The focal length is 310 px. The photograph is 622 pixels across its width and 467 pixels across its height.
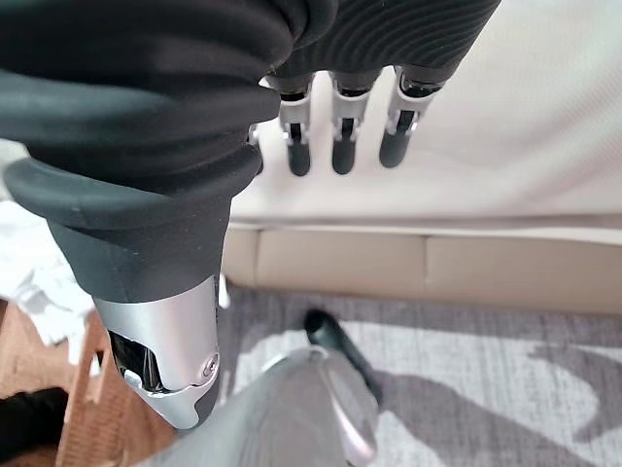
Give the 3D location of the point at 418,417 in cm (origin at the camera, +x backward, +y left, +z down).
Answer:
(-55.2, -21.6, 30.2)

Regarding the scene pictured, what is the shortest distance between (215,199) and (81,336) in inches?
24.23

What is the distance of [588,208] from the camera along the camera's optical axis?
11.89 inches

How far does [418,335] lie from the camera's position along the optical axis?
588 millimetres

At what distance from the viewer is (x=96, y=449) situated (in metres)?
0.45

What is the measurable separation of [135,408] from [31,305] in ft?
0.79

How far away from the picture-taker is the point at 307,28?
6.8 cm

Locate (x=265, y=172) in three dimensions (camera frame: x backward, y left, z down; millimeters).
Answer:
(-314, 33, -78)

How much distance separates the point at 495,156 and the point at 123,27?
0.986ft

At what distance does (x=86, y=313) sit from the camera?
437 millimetres

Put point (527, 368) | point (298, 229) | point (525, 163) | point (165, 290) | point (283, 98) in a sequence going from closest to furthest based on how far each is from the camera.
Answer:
point (165, 290) < point (283, 98) < point (525, 163) < point (298, 229) < point (527, 368)

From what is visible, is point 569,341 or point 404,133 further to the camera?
point 569,341

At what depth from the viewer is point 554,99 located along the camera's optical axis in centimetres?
23.3

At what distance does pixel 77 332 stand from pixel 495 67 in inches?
26.48

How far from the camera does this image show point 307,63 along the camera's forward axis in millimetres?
98

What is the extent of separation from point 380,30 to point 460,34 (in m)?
0.03

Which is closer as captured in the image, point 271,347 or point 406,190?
point 406,190

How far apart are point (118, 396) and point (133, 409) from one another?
55 millimetres

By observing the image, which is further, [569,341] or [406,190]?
[569,341]

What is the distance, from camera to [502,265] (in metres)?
0.36

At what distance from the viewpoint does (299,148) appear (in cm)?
16.1

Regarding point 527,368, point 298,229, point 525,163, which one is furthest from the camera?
point 527,368

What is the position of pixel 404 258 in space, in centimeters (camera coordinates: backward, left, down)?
(-37.8, -13.2, 1.2)
